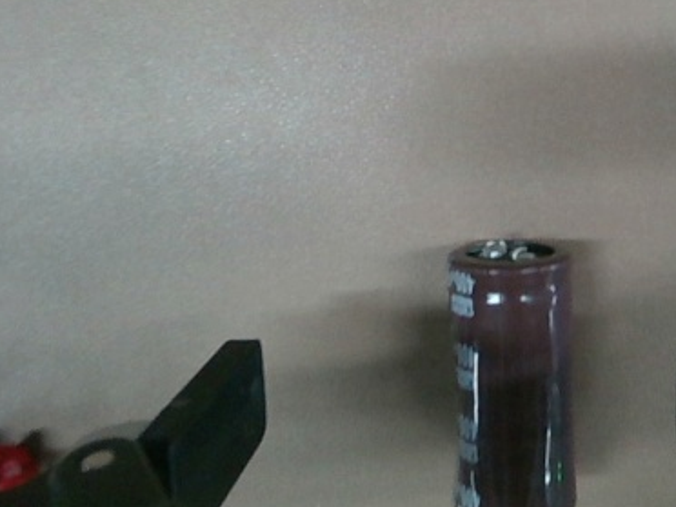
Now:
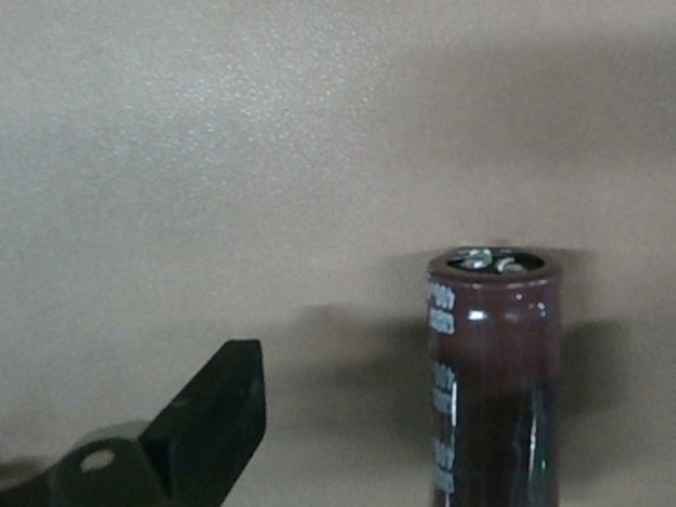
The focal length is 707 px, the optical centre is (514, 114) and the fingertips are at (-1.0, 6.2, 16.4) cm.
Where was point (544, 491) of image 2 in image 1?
[560, 463]
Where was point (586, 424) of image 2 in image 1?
[598, 401]
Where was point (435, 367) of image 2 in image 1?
[457, 348]
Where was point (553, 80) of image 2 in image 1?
[558, 84]
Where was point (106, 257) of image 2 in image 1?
[154, 258]
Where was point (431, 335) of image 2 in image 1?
[453, 318]
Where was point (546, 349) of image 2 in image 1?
[558, 330]
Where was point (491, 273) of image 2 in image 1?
[506, 261]
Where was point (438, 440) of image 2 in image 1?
[462, 415]
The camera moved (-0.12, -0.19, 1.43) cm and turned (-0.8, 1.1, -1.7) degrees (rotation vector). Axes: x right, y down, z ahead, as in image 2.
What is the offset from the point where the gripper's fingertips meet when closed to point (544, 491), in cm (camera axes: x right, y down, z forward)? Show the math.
Same point in image 1: (560, 463)
Lens distortion: small
With the camera's turn undone = (560, 463) rotated by (0.8, -1.1, 1.7) degrees = (536, 451)
Shift in y = 451 - 491 = -40 px
Pixels from centre = 451 - 114 = 337 px
Depth = (focal length * move down - pixels from centre * move ahead) / shift = (707 * (-0.19) - 337 * 1.43) / (-40) = (-134.33 - 481.91) / (-40) = -616.24 / (-40) = 15.4 cm
Right of the camera = (x - centre x) * depth / focal length = (544 - 514) * 15.4 / 707 = 0.7 cm
Down from the camera = (y - centre y) * depth / focal length = (491 - 114) * 15.4 / 707 = 8.2 cm
Offset = (right, down, depth) - fingertips = (0.7, 8.2, 15.4) - (-1.0, 6.2, 16.4) = (1.7, 2.0, -1.0) cm
Would the fingertips close on that exact spot? no
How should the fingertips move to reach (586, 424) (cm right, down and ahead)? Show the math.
Same point in image 1: (598, 401)
Lens distortion: small
With the camera's turn undone = (598, 401) rotated by (0.8, -1.1, 1.7) degrees = (576, 391)
Shift in y = 391 - 424 = -33 px
Pixels from centre = 391 - 114 = 277 px
Depth = (focal length * move down - pixels from centre * move ahead) / shift = (707 * (-0.19) - 277 * 1.43) / (-33) = (-134.33 - 396.11) / (-33) = -530.44 / (-33) = 16.1 cm
Right of the camera = (x - centre x) * depth / focal length = (586 - 514) * 16.1 / 707 = 1.6 cm
Down from the camera = (y - centre y) * depth / focal length = (424 - 114) * 16.1 / 707 = 7.1 cm
Offset = (right, down, depth) - fingertips = (1.6, 7.1, 16.1) - (-1.0, 6.2, 16.4) = (2.6, 0.9, -0.3) cm
Would the fingertips close on that exact spot? maybe
